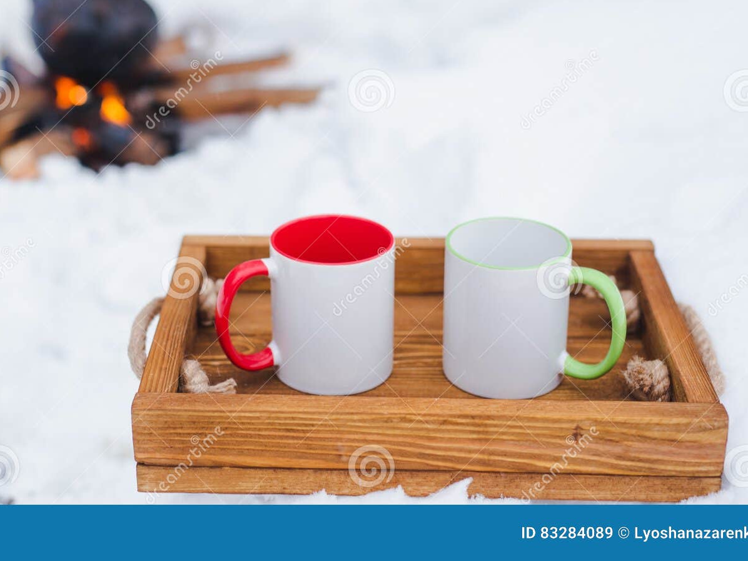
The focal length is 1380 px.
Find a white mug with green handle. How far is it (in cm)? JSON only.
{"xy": [516, 309], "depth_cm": 89.4}
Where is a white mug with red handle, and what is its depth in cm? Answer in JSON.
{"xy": [323, 305], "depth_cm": 90.4}
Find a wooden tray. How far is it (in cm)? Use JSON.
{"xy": [424, 401], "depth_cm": 87.1}
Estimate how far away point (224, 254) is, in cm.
107.5
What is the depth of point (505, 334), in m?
0.900
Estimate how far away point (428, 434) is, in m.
0.864
